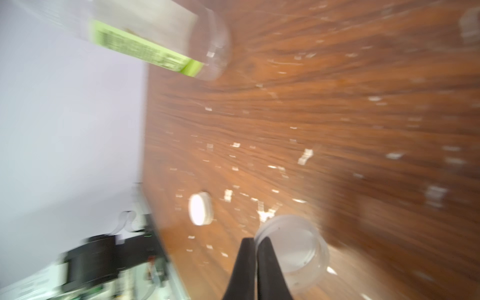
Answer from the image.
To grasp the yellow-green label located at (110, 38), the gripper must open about 2.0 centimeters.
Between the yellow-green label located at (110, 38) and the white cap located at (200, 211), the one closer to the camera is the yellow-green label.
